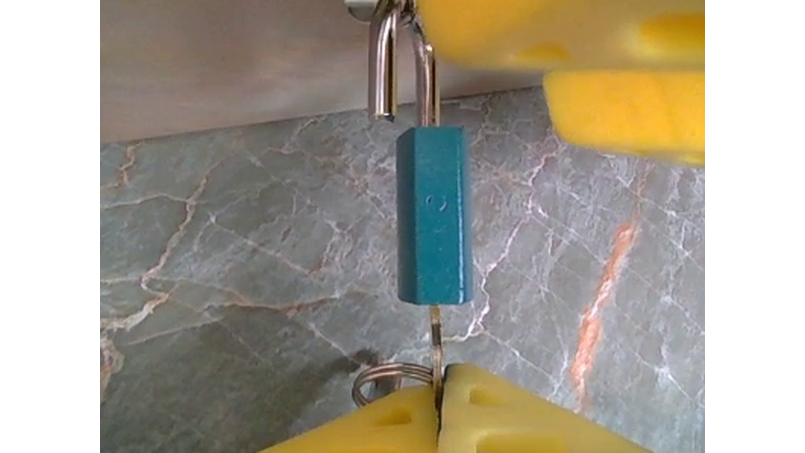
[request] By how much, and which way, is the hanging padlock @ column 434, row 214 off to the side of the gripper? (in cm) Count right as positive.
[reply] -0.1
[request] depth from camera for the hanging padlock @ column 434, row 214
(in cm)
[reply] 8.1
